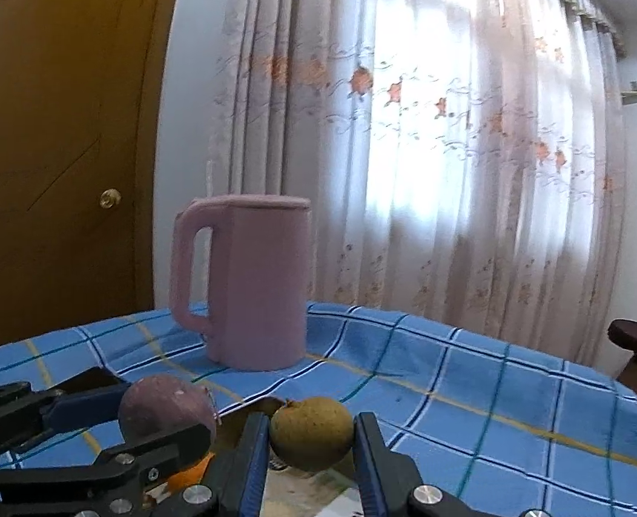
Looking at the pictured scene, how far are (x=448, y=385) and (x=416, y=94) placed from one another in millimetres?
1108

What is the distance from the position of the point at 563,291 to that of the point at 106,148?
2.15 meters

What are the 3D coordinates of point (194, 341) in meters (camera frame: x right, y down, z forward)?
(-0.177, 0.114, 0.498)

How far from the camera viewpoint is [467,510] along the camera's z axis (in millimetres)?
62

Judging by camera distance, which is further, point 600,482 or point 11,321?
point 11,321

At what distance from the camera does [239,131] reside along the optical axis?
3.179 feet

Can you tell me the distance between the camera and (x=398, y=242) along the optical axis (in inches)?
51.03

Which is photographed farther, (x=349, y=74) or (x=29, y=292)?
(x=349, y=74)

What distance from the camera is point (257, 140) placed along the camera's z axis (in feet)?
3.24

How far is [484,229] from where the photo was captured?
1.35 m

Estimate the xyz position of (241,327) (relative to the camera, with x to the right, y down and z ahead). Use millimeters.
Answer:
(-93, 83, 440)

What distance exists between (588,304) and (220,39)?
7.336 ft

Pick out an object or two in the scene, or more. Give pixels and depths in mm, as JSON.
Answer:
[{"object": "brownish fruit", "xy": [311, 433], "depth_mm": 101}, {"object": "tablecloth", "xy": [516, 425], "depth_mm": 335}]

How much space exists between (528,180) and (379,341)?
4.459 ft

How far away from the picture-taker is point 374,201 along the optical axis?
120.0 cm

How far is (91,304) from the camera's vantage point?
3.123 feet

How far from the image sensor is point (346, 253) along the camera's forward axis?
3.777ft

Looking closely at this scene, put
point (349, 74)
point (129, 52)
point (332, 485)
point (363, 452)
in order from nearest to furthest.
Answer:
point (363, 452)
point (332, 485)
point (129, 52)
point (349, 74)
